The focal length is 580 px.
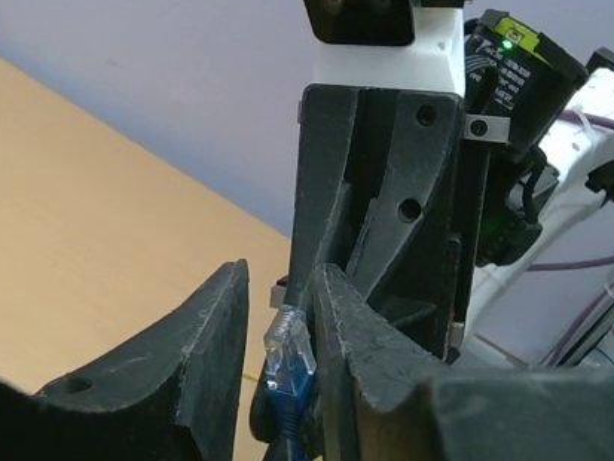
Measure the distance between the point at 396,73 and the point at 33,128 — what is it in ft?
2.132

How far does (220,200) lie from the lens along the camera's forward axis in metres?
0.835

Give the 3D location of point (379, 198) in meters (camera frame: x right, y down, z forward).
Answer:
(0.024, -0.011, 0.193)

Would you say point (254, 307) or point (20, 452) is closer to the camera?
point (20, 452)

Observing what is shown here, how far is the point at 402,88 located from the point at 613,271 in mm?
725

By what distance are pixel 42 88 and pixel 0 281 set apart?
0.417 m

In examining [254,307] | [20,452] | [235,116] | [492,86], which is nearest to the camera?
[20,452]

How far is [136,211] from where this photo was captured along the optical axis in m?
0.704

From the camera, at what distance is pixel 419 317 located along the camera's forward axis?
0.663 feet

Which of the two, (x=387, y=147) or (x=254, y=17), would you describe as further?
(x=254, y=17)

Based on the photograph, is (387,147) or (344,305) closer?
(344,305)

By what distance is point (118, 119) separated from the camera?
87.3 cm

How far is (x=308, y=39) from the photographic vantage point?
0.766 meters

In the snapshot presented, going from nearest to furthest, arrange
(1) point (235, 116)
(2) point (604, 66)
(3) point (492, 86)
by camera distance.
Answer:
(3) point (492, 86) < (2) point (604, 66) < (1) point (235, 116)

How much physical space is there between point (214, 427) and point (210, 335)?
18 millimetres

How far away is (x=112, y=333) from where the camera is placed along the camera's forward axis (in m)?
0.534

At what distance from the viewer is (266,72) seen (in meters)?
0.795

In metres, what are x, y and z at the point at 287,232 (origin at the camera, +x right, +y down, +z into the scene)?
(-0.029, 0.003, 0.875)

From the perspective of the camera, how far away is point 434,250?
8.03 inches

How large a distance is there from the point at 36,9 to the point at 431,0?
0.815 meters

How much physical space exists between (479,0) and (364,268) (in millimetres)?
632

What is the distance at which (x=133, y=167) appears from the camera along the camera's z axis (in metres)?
0.783

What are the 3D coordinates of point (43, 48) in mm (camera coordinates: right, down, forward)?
(-397, -275, 859)
